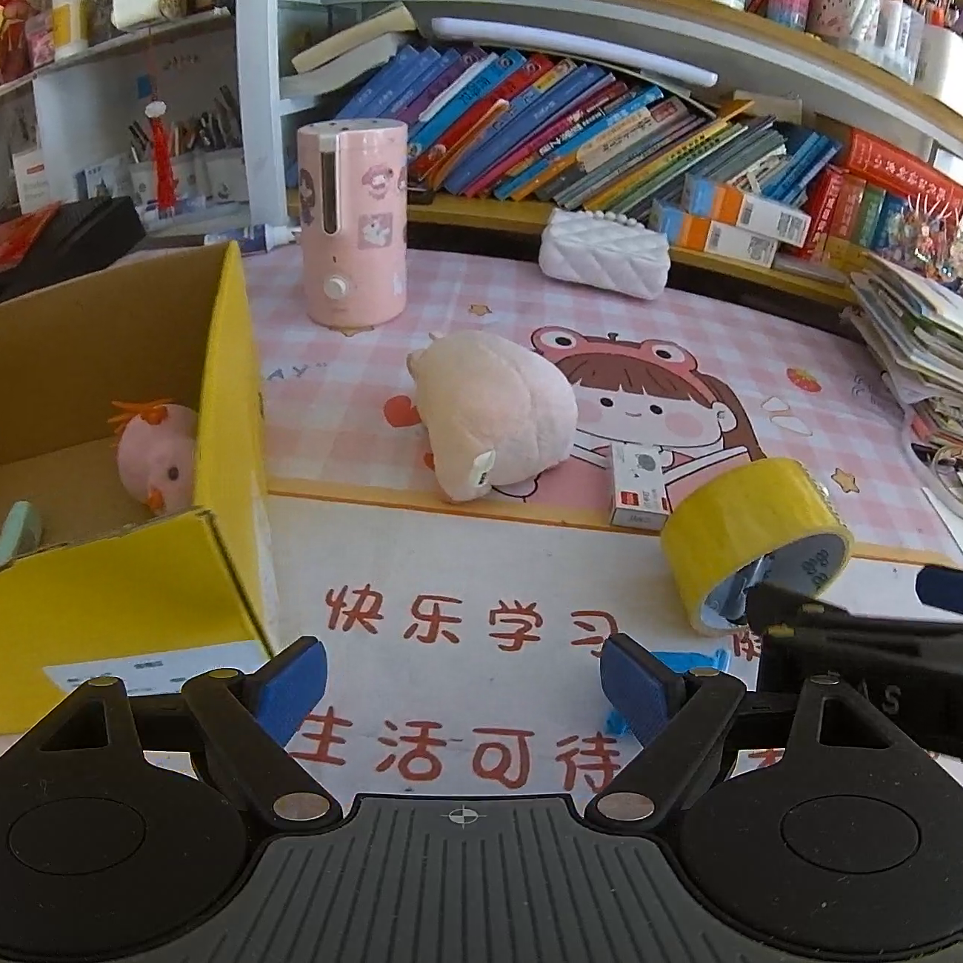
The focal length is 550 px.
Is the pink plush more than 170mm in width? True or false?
False.
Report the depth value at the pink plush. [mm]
About 251mm.
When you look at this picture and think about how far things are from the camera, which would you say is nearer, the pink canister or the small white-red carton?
That's the small white-red carton.
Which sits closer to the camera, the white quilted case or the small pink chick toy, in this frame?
The small pink chick toy is in front.
